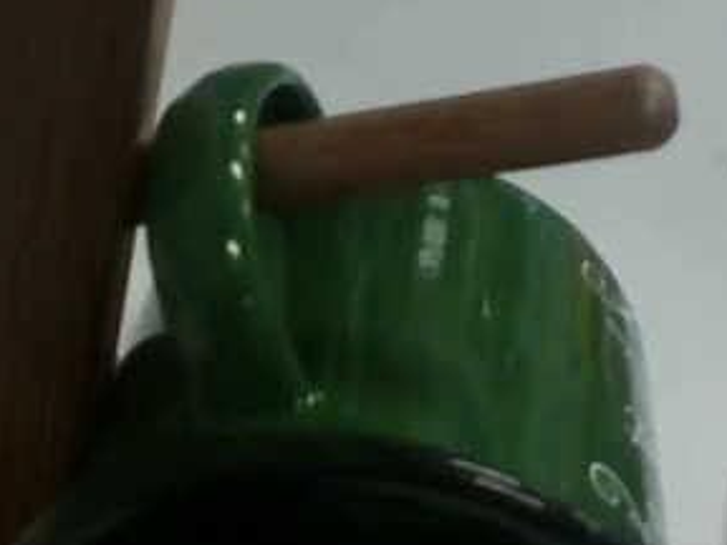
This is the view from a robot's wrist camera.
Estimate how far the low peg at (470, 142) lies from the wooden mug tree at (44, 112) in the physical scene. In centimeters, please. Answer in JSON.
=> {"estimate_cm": 4.8}
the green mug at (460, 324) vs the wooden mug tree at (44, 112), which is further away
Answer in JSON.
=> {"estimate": "green mug"}
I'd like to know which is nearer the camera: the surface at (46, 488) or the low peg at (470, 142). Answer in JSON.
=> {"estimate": "low peg at (470, 142)"}
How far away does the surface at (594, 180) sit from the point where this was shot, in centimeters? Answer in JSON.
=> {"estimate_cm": 44.8}
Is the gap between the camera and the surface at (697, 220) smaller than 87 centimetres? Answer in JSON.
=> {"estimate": true}
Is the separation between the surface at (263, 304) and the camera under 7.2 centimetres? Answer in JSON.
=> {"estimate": false}
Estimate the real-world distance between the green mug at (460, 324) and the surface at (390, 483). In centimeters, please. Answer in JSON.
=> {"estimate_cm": 3.0}
